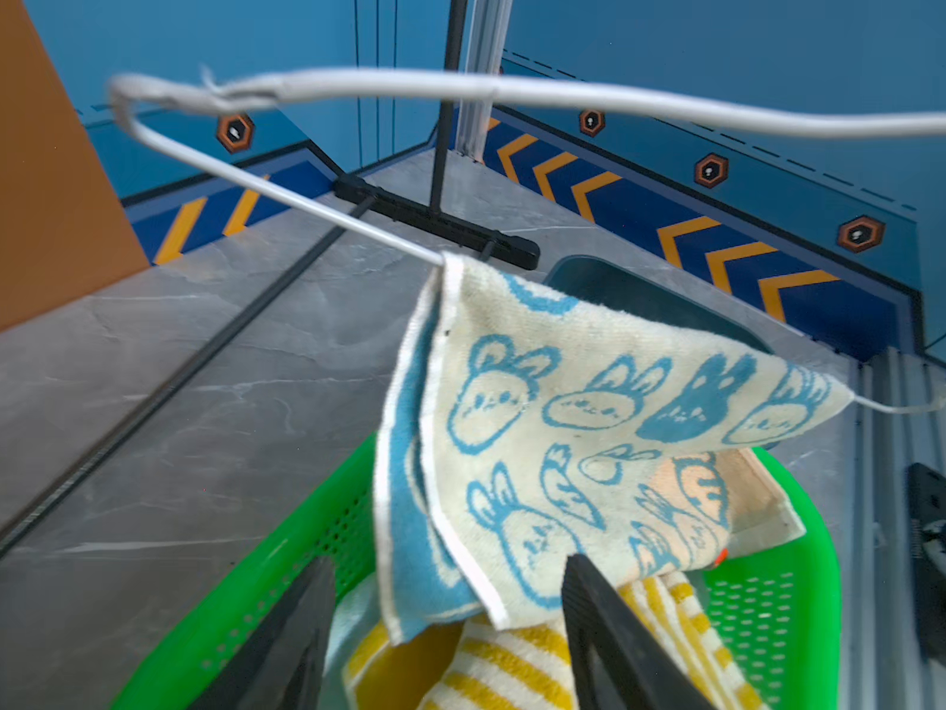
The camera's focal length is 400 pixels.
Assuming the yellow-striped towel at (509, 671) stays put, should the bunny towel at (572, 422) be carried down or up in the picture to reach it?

down

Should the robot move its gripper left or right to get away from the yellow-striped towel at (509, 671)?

left

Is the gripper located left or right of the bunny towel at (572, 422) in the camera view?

left

